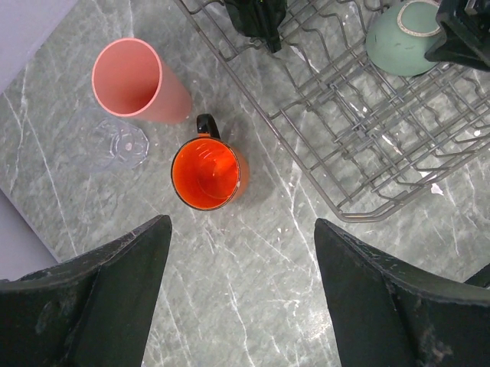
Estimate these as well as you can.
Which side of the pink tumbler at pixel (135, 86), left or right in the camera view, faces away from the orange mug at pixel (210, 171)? left
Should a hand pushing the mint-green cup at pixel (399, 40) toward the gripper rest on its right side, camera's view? yes
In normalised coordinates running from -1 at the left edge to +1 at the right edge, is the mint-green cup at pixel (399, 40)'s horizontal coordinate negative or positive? positive
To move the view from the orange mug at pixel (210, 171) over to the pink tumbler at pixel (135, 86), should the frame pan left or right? left
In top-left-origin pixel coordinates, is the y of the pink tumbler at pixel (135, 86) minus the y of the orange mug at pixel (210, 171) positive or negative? negative
